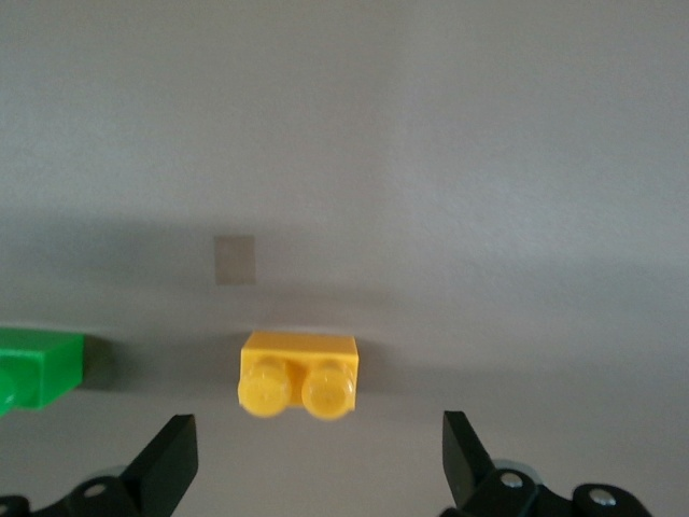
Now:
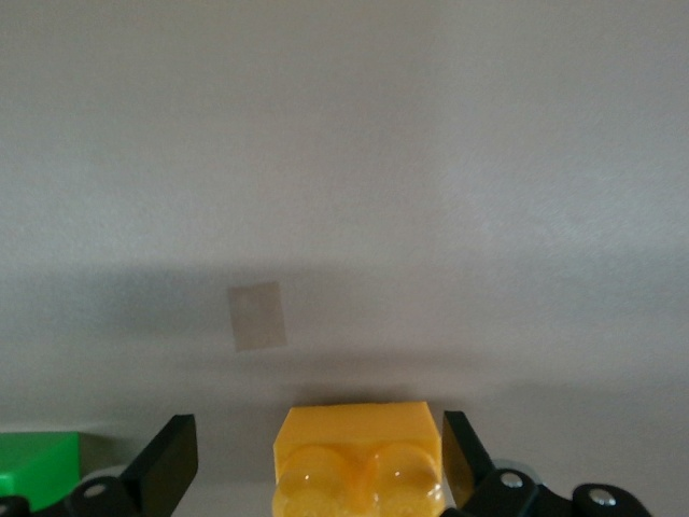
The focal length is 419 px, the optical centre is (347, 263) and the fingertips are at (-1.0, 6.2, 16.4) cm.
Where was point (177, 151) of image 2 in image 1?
[183, 123]
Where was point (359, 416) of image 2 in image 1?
[304, 340]
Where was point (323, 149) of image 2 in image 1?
[300, 139]
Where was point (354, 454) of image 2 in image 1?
[297, 364]
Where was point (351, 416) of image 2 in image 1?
[298, 340]
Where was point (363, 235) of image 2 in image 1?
[323, 208]
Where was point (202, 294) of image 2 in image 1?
[193, 239]
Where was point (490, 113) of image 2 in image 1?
[428, 130]
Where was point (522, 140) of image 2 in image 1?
[449, 153]
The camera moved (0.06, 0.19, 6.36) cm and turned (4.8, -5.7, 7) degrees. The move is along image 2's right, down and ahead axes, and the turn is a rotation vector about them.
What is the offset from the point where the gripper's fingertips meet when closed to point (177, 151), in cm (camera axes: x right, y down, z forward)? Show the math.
Same point in image 1: (183, 123)
Lens distortion: small
Corrected for the turn = (183, 123) rotated by (-4.8, 5.7, -7) degrees = (220, 182)
Disparity in x = 220 − 177 = 43 px
Pixels from centre = 220 − 347 = -127 px
Depth = (focal length × move right − pixels from centre × move ahead) / disparity = (419 × 0.06 − (-127) × 6.36) / 43 = (25.14 − (-807.72)) / 43 = 832.86 / 43 = 19.4 cm
Right of the camera = (x − centre x) × depth / focal length = (177 − 347) × 19.4 / 419 = -7.9 cm
Down from the camera = (y − centre y) × depth / focal length = (151 − 263) × 19.4 / 419 = -5.2 cm
Offset = (right, down, depth) − fingertips = (-7.9, -5.2, 19.4) − (-1.0, 6.2, 16.4) = (-6.9, -11.4, 3.0) cm
Between the fingers? no
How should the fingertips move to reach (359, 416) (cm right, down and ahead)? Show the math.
Same point in image 1: (304, 340)
Lens distortion: small
Corrected for the turn = (304, 340) rotated by (-4.8, 5.7, -7) degrees = (357, 379)
Disparity in y = 379 − 416 = -37 px
Pixels from centre = 379 − 263 = 116 px
Depth = (focal length × move down − pixels from centre × move ahead) / disparity = (419 × 0.19 − 116 × 6.36) / (-37) = (79.61 − 737.76) / (-37) = -658.15 / (-37) = 17.8 cm
Right of the camera = (x − centre x) × depth / focal length = (359 − 347) × 17.8 / 419 = 0.5 cm
Down from the camera = (y − centre y) × depth / focal length = (416 − 263) × 17.8 / 419 = 6.5 cm
Offset = (right, down, depth) − fingertips = (0.5, 6.5, 17.8) − (-1.0, 6.2, 16.4) = (1.5, 0.3, 1.4) cm
Between the fingers? maybe
